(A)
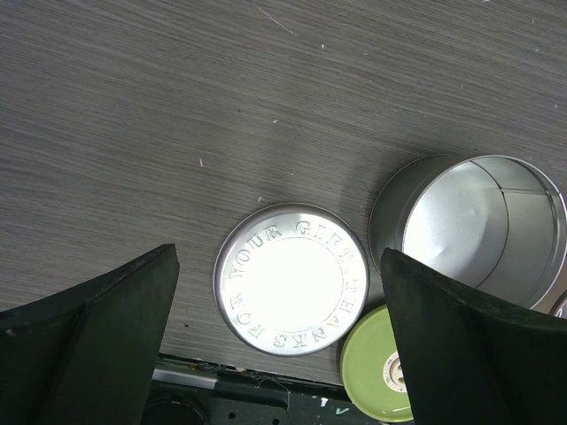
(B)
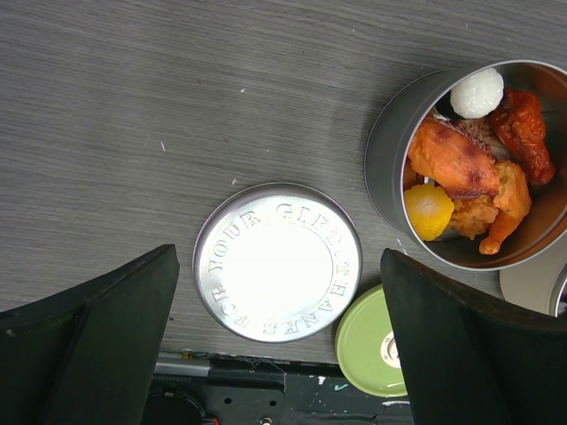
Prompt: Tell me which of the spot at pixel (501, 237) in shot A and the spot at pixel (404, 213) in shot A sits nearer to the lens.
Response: spot at pixel (404, 213) in shot A

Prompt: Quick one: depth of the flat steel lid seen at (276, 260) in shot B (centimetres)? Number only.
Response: 26.5

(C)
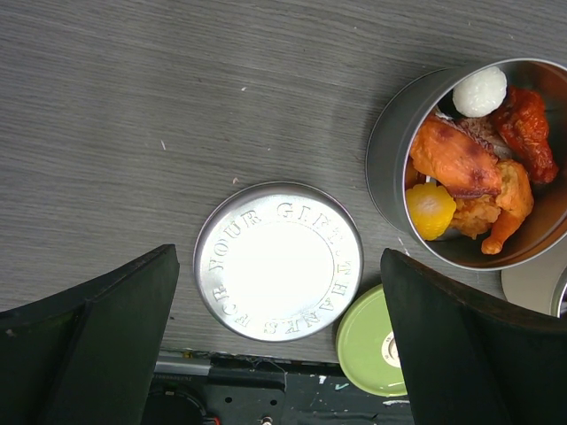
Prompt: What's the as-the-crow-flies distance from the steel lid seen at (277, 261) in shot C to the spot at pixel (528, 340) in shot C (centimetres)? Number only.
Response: 20.9

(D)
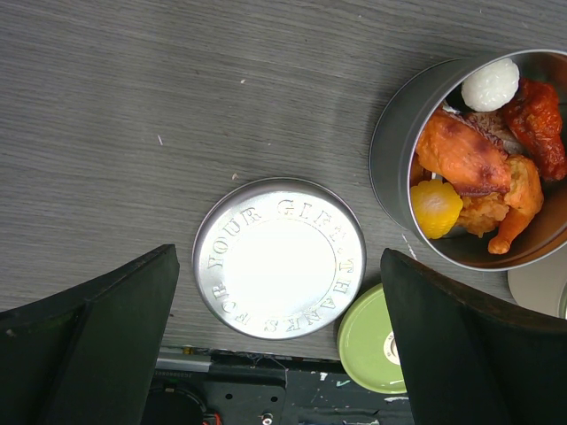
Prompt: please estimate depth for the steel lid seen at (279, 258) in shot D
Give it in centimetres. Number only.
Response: 25.9

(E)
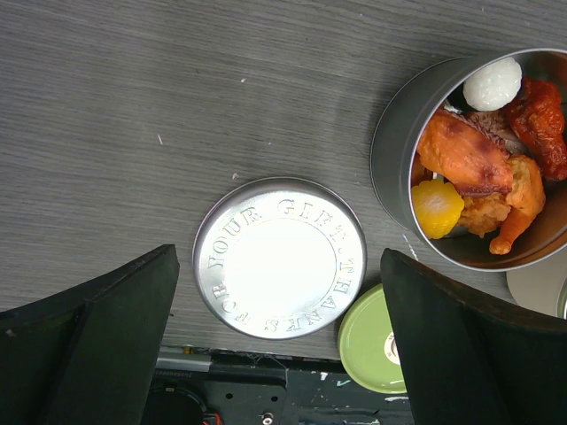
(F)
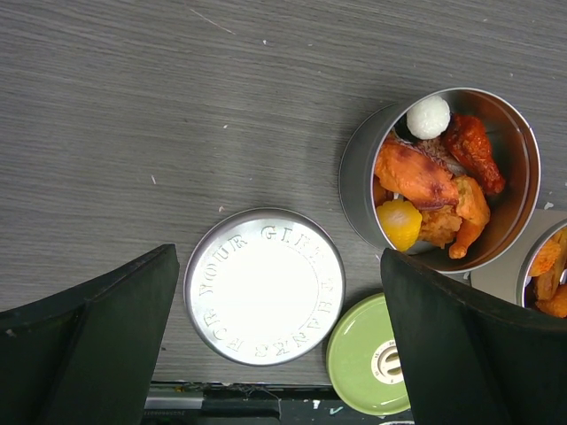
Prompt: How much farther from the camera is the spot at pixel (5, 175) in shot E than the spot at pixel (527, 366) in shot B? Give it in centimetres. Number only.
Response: 17.2

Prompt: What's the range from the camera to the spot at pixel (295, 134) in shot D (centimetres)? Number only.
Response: 24.6

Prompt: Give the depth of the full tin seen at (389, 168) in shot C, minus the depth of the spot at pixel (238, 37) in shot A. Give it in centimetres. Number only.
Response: -5.2

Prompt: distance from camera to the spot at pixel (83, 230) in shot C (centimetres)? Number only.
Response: 25.5

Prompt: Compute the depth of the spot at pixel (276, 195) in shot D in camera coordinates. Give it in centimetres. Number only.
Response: 24.3

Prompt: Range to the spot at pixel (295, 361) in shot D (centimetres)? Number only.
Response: 31.1

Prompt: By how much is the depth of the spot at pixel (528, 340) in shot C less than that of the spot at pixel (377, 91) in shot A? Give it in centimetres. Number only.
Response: 23.2

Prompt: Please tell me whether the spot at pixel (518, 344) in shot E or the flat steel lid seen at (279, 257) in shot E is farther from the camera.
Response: flat steel lid seen at (279, 257) in shot E

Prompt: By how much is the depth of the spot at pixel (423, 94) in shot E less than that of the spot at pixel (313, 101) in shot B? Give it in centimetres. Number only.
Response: 4.7

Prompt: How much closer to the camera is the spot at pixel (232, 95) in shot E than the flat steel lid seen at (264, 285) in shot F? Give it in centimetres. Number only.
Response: 4.6

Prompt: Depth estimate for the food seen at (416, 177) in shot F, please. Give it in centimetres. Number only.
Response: 25.4

